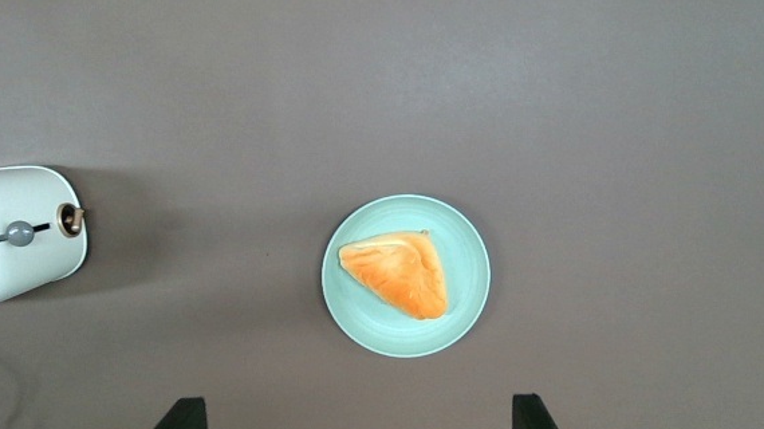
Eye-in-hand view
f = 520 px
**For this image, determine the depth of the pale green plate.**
634 millimetres

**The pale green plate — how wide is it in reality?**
201 millimetres

